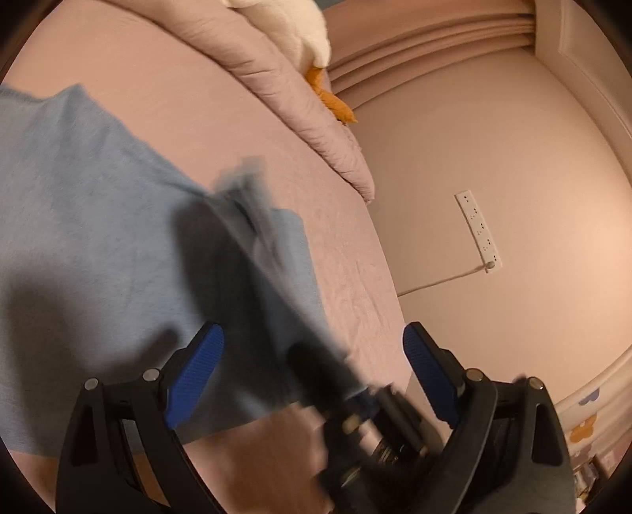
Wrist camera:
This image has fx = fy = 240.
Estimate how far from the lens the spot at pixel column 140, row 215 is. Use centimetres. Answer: 13.1 cm
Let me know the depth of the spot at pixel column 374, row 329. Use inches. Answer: 18.0 in
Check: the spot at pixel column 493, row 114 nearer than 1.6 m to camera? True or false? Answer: true
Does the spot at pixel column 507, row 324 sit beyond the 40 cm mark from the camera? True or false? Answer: true
